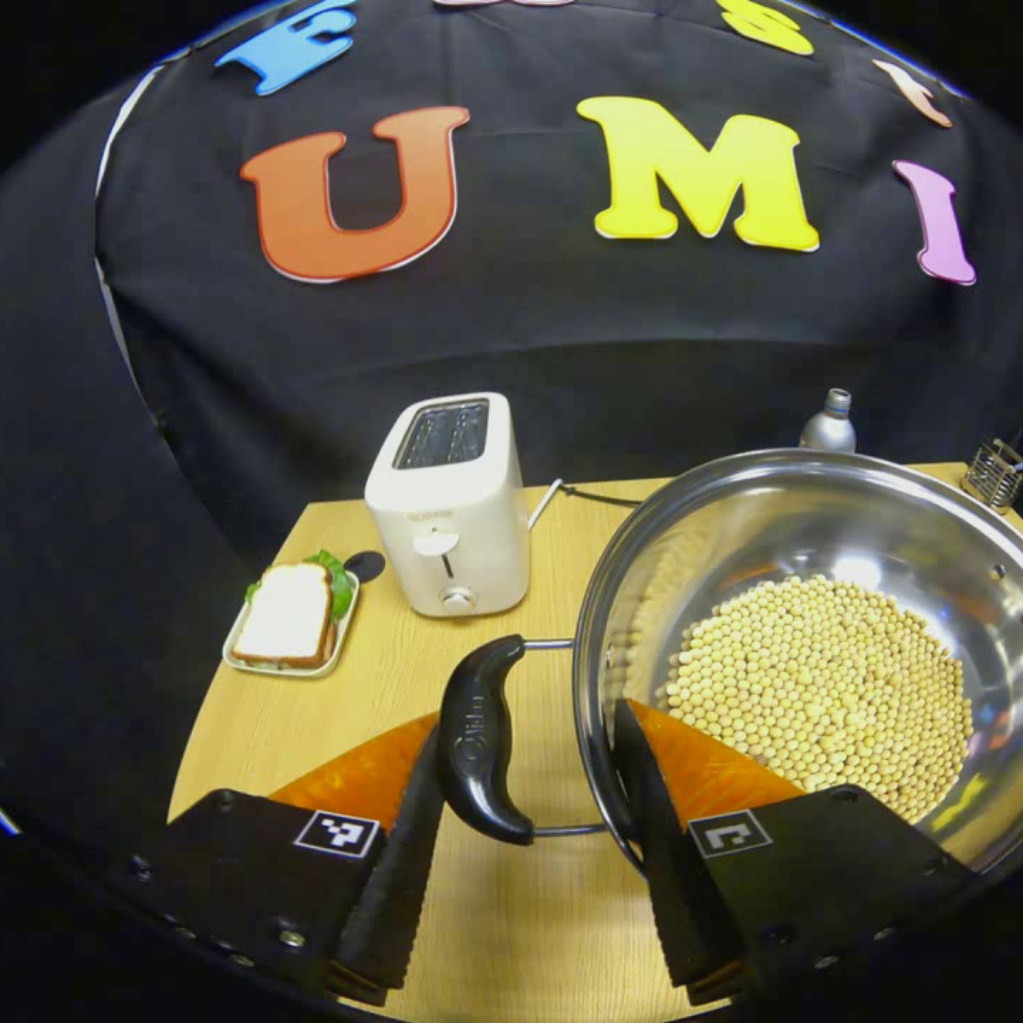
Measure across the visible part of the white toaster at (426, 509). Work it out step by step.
Real span ≈ 11.8 cm
Edges: (373, 516), (519, 498)
Span in pixels = √((519 − 373)² + (516 − 498)²) = 147 px
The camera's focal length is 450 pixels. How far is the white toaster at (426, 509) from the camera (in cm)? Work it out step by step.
Distance = focal length × real span ÷ span in pixels = 450 × 11.8 ÷ 147 = 36.1 cm
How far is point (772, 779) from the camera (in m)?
0.09
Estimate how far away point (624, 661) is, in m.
0.16
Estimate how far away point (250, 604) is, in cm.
38.8
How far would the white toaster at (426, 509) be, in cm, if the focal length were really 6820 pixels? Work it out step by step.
Distance = focal length × real span ÷ span in pixels = 6820 × 11.8 ÷ 147 = 547.5 cm
